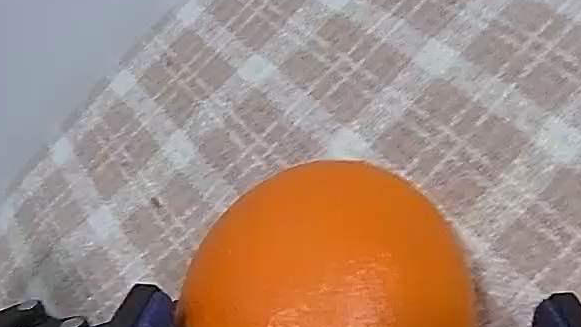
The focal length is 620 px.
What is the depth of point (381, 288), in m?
0.10
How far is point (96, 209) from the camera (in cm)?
20.0
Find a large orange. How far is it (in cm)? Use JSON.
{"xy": [329, 300], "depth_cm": 9.3}
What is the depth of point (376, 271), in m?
0.10
